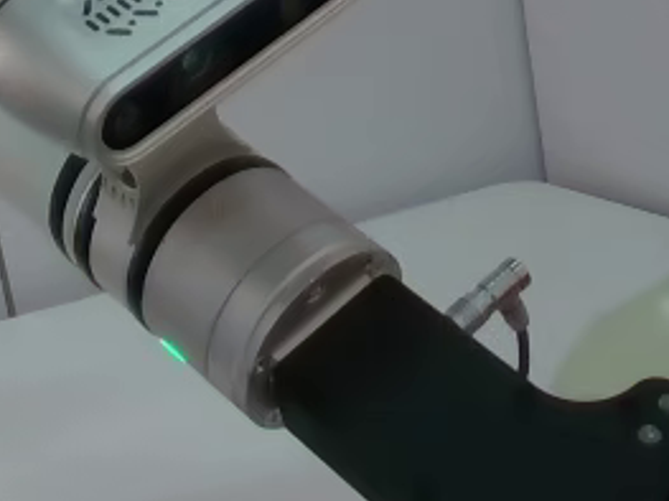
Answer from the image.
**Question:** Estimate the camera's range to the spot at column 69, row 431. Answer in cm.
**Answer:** 71.7

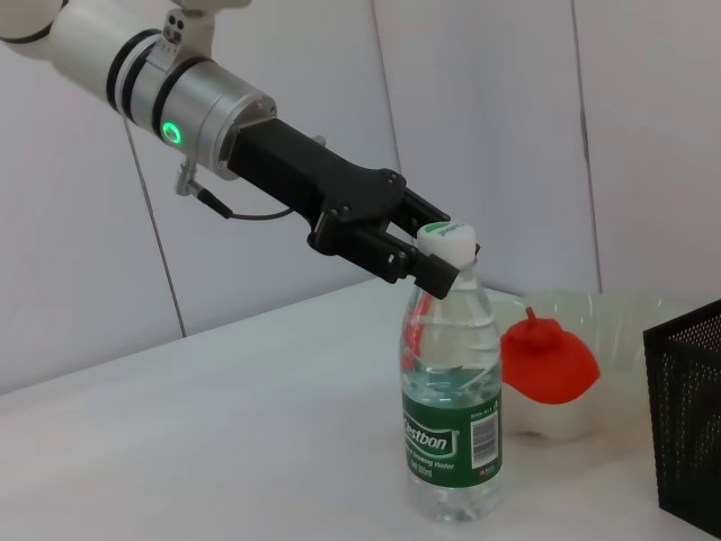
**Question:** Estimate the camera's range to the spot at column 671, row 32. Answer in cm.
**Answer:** 54.3

